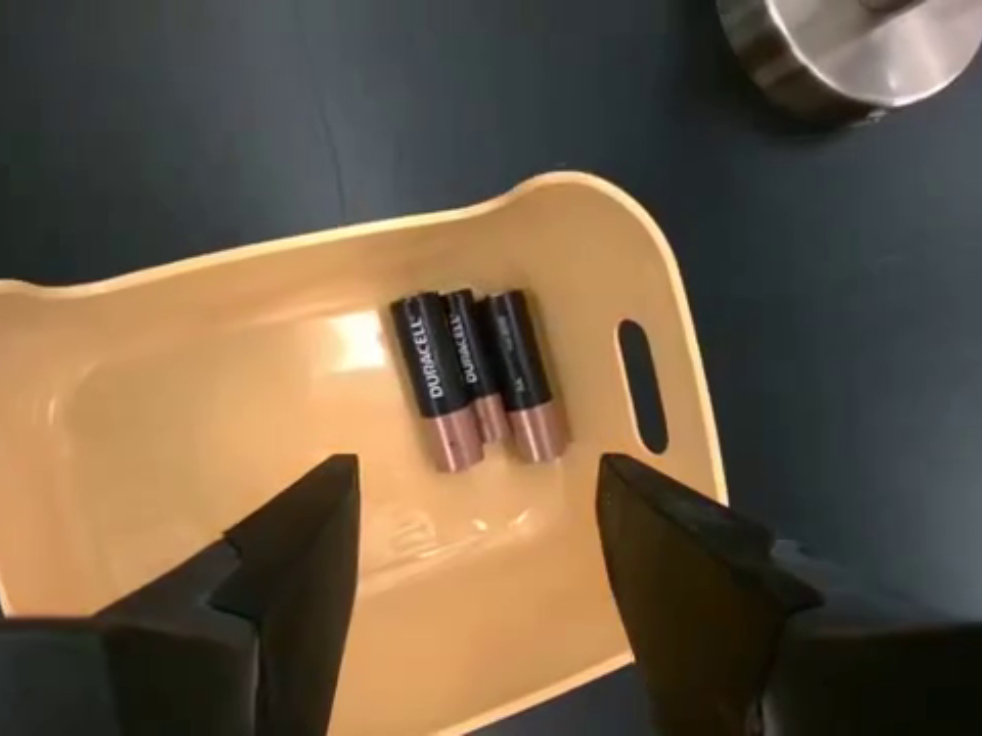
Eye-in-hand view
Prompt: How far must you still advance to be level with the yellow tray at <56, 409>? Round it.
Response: 5 cm

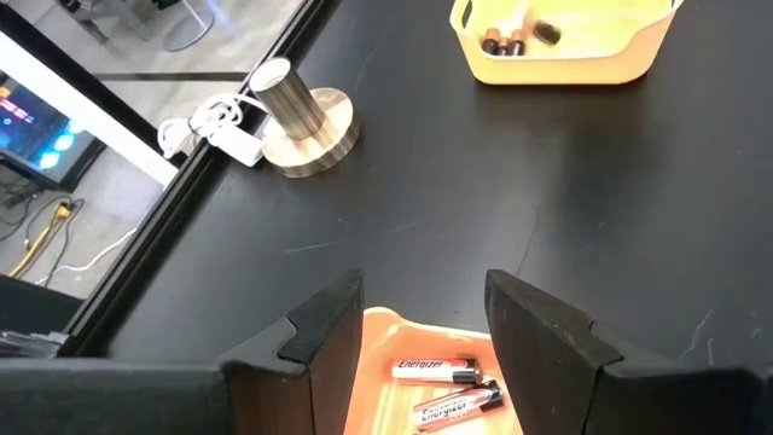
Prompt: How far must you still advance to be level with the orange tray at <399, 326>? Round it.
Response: 10 cm

